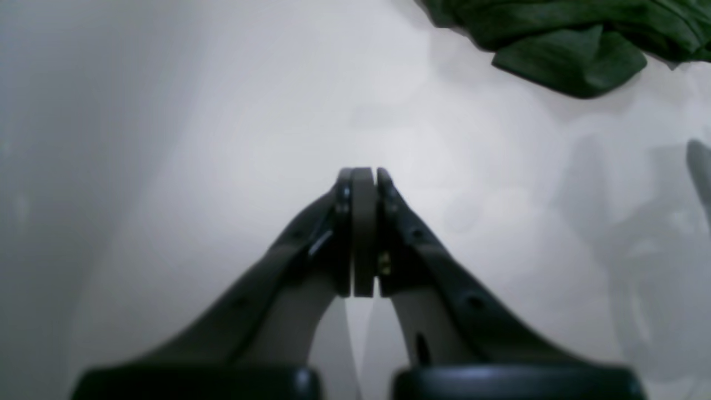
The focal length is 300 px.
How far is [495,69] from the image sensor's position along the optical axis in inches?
7.97

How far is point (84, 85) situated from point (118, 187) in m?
0.08

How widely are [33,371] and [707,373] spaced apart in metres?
0.38

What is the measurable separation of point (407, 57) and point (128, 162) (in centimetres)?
19.1

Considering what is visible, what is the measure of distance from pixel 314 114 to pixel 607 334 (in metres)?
0.22

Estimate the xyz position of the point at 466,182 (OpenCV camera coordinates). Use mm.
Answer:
(64, -13, 185)

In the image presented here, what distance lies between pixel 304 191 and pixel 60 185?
0.15 m

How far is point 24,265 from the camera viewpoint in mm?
173

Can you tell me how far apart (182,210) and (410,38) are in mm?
186

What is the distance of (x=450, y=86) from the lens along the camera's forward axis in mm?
200

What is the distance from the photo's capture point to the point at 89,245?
6.92 inches

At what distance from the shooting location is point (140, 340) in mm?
168

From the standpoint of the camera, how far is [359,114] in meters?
0.20

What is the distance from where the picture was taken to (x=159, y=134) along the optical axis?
0.19 m

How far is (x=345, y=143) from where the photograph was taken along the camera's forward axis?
19.1 centimetres

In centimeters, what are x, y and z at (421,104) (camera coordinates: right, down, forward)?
(3.9, -6.5, 19.7)

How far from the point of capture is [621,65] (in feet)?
0.61

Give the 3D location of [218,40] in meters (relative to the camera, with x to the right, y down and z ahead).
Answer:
(-0.098, -0.112, 0.206)
